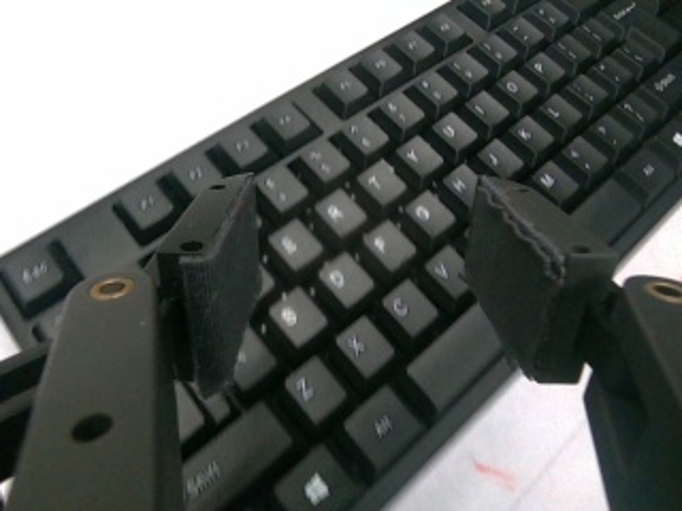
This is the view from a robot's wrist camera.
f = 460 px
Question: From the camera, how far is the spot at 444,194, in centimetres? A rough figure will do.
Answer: About 16 centimetres.

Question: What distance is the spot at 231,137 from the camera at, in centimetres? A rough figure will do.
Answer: Maybe 16 centimetres.

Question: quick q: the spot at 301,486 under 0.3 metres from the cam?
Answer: yep

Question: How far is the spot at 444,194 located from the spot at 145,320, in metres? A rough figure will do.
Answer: My estimate is 0.12 metres.

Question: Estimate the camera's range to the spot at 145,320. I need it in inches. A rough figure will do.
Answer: The depth is 3 inches.

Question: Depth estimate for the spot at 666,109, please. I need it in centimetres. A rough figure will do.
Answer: Close to 19 centimetres.

